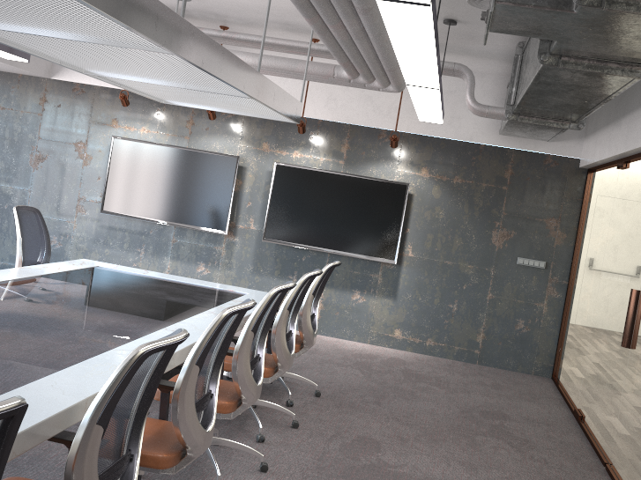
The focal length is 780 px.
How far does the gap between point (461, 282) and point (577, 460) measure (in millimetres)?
3367

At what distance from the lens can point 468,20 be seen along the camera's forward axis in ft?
21.7

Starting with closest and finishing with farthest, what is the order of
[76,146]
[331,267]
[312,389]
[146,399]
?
[146,399] → [331,267] → [312,389] → [76,146]

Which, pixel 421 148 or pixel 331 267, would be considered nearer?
pixel 331 267

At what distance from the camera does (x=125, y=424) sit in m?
2.90

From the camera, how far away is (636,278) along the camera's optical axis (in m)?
5.91

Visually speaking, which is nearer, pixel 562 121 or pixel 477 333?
pixel 562 121

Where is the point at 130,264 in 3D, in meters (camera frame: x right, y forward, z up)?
(-2.34, 9.73, -0.30)

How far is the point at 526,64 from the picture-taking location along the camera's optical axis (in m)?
6.16

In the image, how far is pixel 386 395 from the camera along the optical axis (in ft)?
23.0

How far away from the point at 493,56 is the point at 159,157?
4.12 meters

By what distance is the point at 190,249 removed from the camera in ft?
31.5

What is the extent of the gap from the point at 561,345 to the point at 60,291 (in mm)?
5692

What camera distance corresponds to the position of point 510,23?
3.78 m

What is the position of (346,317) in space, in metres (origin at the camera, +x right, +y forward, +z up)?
(0.32, 9.30, -0.92)

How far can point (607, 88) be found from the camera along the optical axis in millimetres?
5050

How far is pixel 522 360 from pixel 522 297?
2.41 ft

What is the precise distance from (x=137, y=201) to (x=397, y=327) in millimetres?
3484

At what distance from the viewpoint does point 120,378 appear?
2.47 meters

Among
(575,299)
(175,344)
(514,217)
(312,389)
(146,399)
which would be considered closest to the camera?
(175,344)

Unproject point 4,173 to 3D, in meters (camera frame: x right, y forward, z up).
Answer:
(-3.97, 9.96, 0.83)

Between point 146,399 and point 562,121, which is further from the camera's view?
point 562,121

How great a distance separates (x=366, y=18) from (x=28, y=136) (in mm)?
6478
